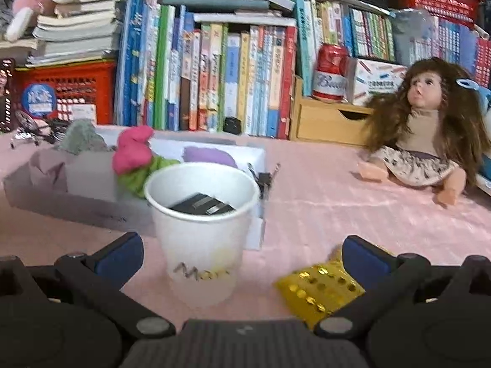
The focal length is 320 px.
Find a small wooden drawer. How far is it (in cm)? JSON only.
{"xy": [316, 120], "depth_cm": 61.1}
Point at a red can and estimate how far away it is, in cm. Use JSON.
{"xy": [330, 82], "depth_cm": 57.5}
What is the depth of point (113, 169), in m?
0.307
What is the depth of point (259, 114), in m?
0.652
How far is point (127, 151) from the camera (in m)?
0.297
